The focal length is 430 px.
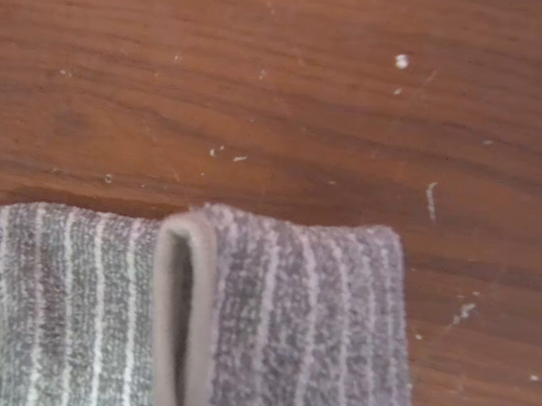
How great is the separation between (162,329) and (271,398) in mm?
46

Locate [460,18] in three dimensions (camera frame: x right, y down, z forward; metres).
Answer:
(0.067, -0.064, 0.188)

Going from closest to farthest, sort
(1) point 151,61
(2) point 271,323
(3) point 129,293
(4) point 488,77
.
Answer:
1. (2) point 271,323
2. (3) point 129,293
3. (1) point 151,61
4. (4) point 488,77

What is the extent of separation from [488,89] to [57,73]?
6.51 inches

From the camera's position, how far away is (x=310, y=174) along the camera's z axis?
6.89 inches

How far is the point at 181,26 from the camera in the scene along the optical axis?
0.169 meters

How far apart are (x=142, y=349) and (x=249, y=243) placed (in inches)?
2.19

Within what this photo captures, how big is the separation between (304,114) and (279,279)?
73 mm

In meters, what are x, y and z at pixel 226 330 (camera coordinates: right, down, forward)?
(-0.013, 0.033, 0.119)

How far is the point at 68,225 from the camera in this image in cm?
14.3

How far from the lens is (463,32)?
188 mm

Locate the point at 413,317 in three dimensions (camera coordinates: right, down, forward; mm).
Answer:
(51, 41, 179)

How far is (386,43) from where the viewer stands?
182 millimetres

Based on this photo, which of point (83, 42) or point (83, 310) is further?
point (83, 42)

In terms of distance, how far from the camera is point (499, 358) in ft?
0.605

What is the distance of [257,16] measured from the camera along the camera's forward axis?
6.85 inches

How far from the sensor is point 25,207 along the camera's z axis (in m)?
0.142

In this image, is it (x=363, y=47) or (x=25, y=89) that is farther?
(x=363, y=47)

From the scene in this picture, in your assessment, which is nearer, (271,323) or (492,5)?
(271,323)

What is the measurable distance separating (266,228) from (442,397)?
0.338 feet

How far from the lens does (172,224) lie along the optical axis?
101mm

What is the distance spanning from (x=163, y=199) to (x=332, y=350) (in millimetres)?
79

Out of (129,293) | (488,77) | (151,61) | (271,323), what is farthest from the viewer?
(488,77)
